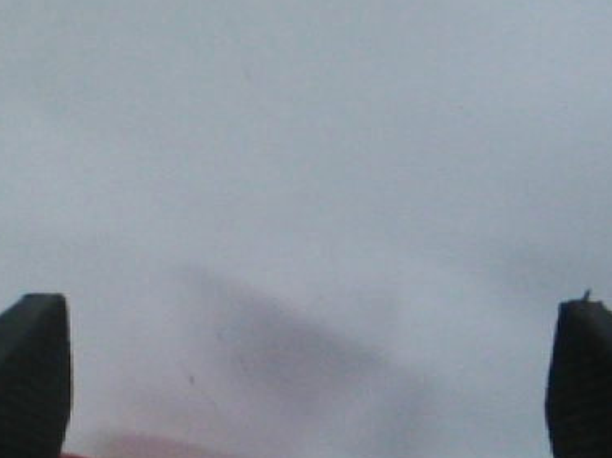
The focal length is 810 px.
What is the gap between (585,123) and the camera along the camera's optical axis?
195 mm

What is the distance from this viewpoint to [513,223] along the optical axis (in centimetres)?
20.1

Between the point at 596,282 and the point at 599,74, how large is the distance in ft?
0.168

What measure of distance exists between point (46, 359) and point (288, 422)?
121 millimetres

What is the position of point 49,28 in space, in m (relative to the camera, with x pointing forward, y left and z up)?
(0.187, 0.060, 0.047)

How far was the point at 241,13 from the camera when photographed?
186 mm

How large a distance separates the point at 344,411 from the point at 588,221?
78 millimetres

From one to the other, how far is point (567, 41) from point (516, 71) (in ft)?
0.045

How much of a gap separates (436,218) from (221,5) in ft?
0.239

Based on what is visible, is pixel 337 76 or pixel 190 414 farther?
pixel 190 414

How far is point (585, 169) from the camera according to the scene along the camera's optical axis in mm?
198

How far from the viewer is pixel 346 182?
197mm

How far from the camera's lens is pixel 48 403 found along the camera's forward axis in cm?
10.3

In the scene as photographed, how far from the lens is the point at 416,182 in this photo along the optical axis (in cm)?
19.8

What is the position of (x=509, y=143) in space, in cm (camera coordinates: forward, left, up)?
(19.5, -4.9, 2.1)

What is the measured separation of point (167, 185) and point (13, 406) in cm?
10.9

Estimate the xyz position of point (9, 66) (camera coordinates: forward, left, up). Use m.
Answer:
(0.190, 0.069, 0.038)

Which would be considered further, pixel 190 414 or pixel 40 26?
pixel 190 414

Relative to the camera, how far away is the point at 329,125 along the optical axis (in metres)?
0.193

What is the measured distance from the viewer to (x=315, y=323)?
0.209m
